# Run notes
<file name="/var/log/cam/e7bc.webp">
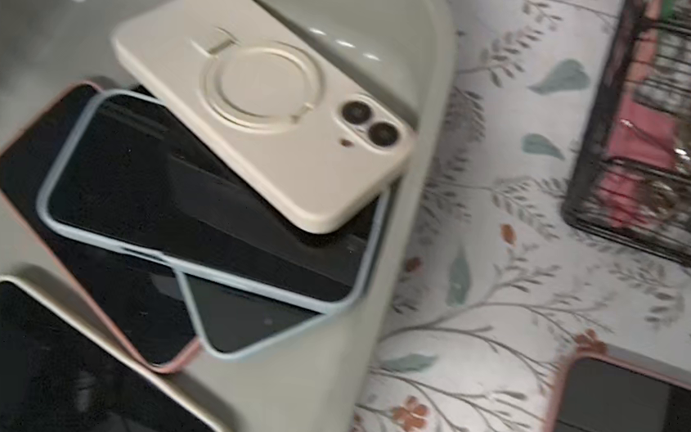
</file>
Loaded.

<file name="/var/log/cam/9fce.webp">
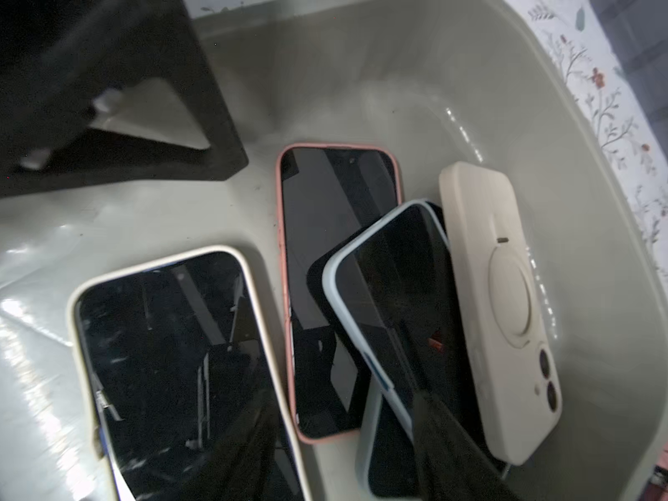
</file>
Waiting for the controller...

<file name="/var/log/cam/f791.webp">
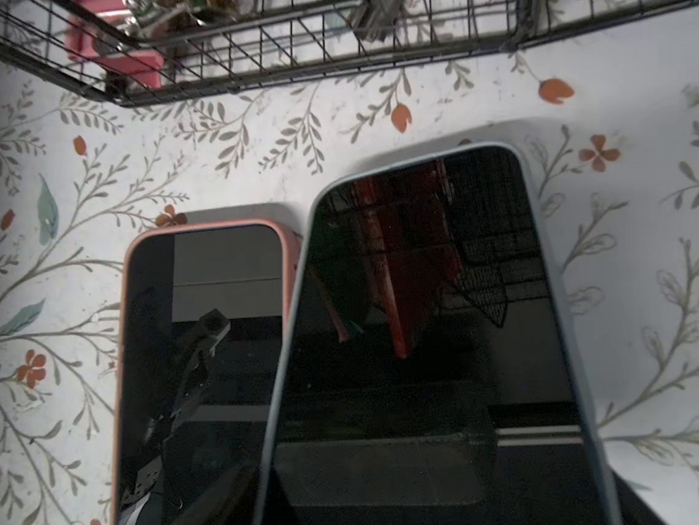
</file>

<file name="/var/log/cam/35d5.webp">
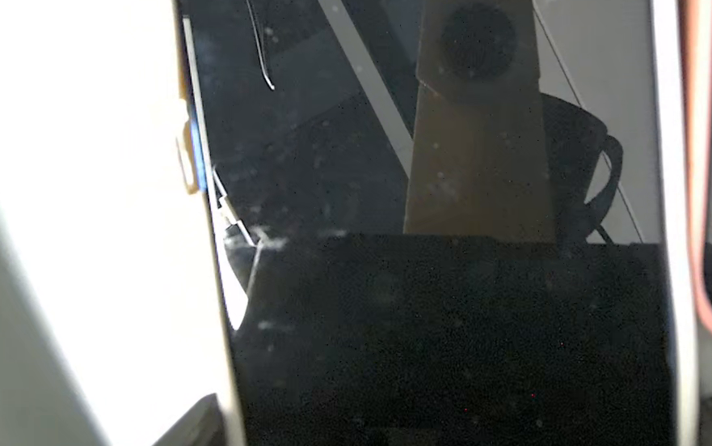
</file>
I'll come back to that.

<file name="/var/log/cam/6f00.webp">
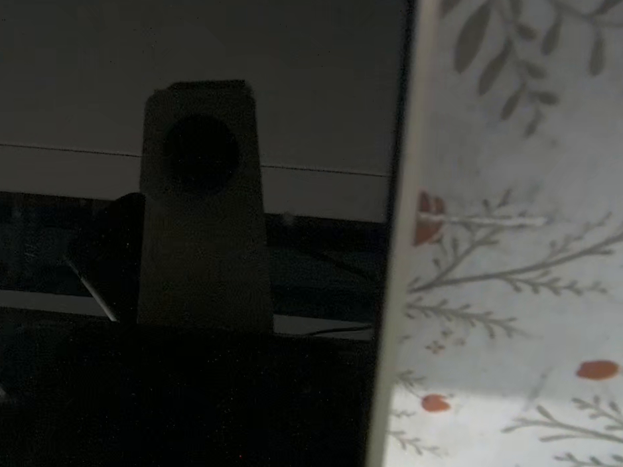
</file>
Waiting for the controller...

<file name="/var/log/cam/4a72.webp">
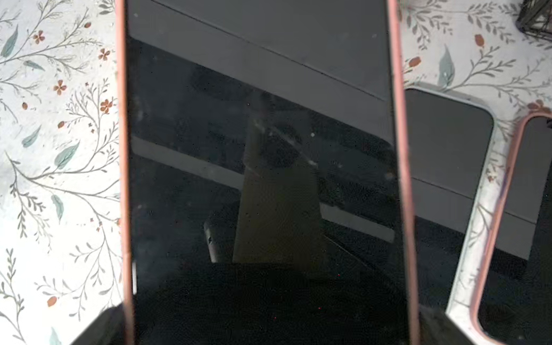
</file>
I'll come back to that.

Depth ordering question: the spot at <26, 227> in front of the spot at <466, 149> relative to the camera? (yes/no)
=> no
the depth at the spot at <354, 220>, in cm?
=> 10.0 cm
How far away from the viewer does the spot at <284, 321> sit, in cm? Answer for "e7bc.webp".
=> 25.2 cm
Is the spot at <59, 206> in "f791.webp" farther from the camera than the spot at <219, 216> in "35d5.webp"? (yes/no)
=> yes
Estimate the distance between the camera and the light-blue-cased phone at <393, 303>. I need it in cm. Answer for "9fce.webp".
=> 13.6 cm
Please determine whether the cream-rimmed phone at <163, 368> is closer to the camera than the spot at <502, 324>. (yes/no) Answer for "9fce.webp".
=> yes
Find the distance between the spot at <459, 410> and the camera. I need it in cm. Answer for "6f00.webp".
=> 13.5 cm
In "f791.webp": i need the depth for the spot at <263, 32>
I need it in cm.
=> 17.9 cm
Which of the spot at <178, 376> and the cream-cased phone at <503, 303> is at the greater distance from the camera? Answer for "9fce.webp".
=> the cream-cased phone at <503, 303>
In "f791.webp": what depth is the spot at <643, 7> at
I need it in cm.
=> 12.3 cm
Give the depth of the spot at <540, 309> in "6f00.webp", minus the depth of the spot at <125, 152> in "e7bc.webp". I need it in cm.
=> -15.4 cm
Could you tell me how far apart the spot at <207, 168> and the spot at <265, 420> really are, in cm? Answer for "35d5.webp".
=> 4.0 cm
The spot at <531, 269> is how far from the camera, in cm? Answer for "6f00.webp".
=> 12.2 cm
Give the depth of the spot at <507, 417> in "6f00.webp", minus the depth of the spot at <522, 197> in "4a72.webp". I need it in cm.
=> -11.5 cm
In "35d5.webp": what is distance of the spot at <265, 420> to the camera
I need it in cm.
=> 10.2 cm
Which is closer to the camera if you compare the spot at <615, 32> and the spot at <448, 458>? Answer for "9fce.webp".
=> the spot at <448, 458>
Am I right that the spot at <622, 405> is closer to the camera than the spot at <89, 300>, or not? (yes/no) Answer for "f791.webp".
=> yes
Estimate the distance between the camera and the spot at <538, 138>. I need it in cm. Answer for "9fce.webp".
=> 16.2 cm
